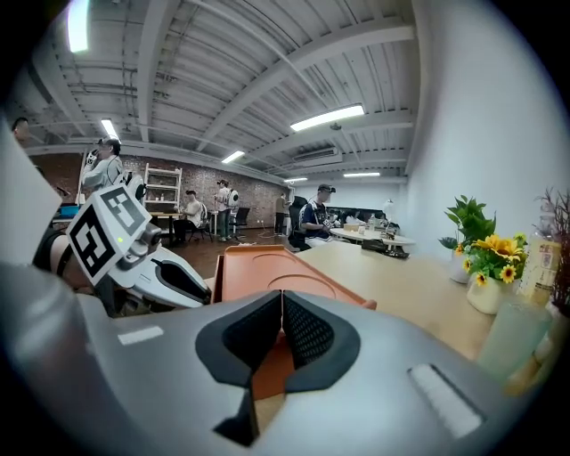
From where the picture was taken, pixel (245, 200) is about 5.32 meters away.
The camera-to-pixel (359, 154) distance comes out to 3.71 meters.
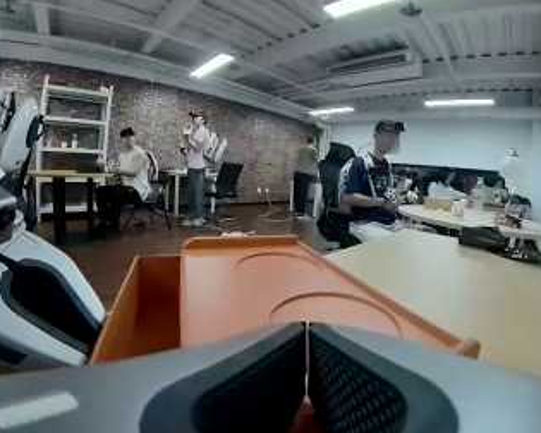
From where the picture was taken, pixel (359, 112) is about 4.75 meters away.
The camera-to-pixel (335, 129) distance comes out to 4.99 meters.
